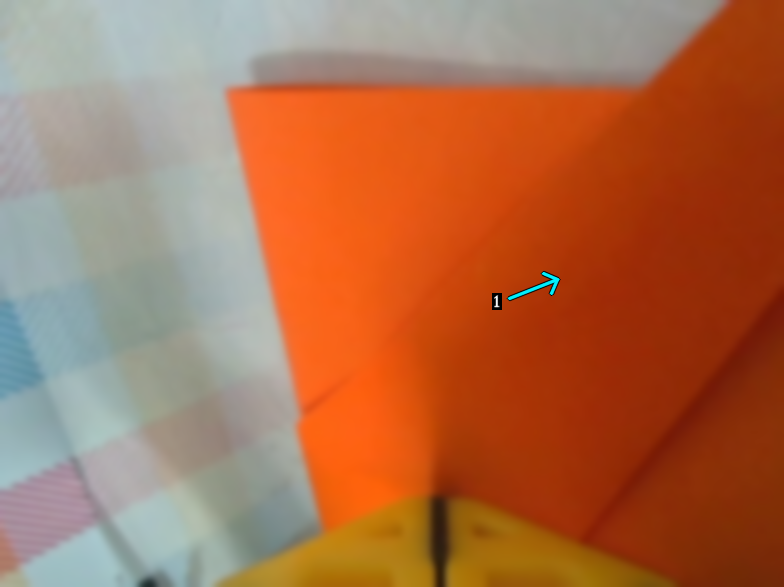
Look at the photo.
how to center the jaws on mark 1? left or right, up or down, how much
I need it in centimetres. Right by 1.2 cm / up by 4.9 cm
